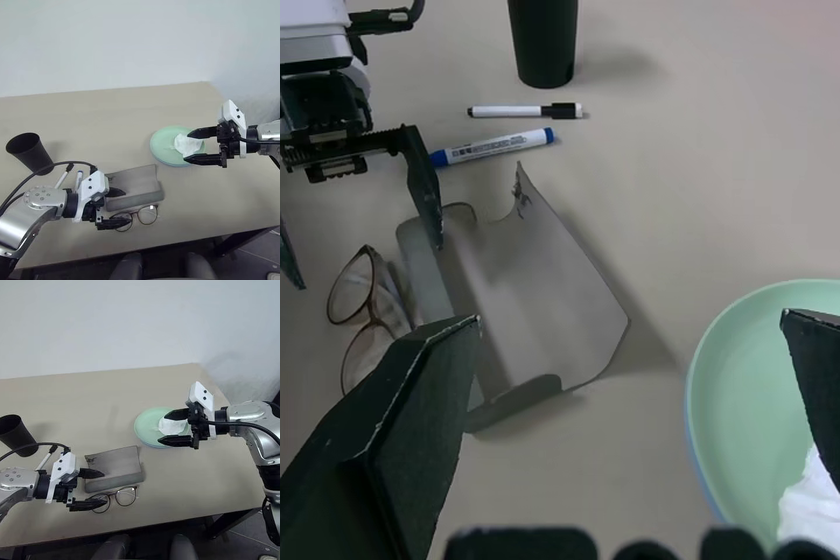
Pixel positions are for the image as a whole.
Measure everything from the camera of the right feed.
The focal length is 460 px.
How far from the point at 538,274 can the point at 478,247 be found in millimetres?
47

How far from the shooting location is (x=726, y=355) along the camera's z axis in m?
0.254

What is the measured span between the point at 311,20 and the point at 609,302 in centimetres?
21.1

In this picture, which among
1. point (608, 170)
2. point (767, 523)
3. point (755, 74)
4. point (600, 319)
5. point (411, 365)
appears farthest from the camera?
point (755, 74)

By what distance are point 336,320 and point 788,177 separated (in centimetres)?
34.3

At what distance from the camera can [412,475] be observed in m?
0.069

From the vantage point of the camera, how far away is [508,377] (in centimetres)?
25.3

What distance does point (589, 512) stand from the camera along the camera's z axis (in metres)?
0.214

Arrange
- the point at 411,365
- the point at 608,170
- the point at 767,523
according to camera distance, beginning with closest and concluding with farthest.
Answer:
the point at 411,365 → the point at 767,523 → the point at 608,170

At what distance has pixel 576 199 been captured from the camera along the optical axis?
34.2cm

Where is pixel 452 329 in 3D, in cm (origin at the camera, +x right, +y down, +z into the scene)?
(-2.1, 1.0, 9.1)

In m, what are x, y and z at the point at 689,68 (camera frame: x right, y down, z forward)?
(0.132, -0.215, 0.458)

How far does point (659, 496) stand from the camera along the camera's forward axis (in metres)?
0.217

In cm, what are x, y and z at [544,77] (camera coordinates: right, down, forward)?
(-1.4, -18.9, 42.8)

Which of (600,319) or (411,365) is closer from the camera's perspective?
(411,365)

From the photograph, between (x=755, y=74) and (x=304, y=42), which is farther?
(x=755, y=74)

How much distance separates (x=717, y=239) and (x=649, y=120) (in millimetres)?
146

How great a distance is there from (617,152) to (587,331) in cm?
17.7

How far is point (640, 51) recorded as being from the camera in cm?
48.0

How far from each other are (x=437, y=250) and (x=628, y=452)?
171mm

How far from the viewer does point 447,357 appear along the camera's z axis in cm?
8.7

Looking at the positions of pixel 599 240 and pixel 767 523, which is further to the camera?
pixel 599 240

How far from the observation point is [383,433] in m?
0.063
